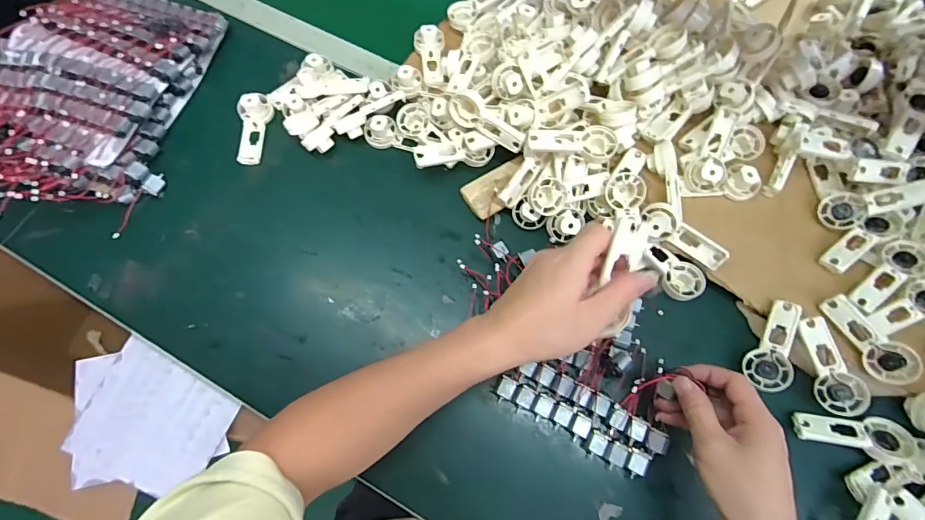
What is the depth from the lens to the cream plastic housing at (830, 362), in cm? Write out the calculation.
Edge pixels: (799, 322), (859, 415)
Real size across the line of sight ≈ 10.9 cm
Apparent size = sqrt((859 - 799)^2 + (415 - 322)^2) = 111 px
Focal length ≈ 420 px
Distance = focal length * real size / apparent size = 420 * 10.9 / 111 = 41.2 cm
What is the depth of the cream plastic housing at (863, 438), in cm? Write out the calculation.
Edge pixels: (791, 415), (921, 449)
Real size across the line of sight ≈ 12.6 cm
Apparent size = sqrt((921 - 791)^2 + (449 - 415)^2) = 134 px
Distance = focal length * real size / apparent size = 420 * 12.6 / 134 = 39.5 cm
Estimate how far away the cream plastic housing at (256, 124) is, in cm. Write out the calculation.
Edge pixels: (254, 92), (254, 165)
Real size across the line of sight ≈ 8.9 cm
Apparent size = 165 - 92 = 73 px
Distance = focal length * real size / apparent size = 420 * 8.9 / 73 = 51.2 cm
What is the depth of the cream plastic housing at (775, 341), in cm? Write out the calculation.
Edge pixels: (777, 299), (766, 392)
Real size across the line of sight ≈ 9.3 cm
Apparent size = sqrt((777 - 766)^2 + (392 - 299)^2) = 94 px
Distance = focal length * real size / apparent size = 420 * 9.3 / 94 = 41.6 cm
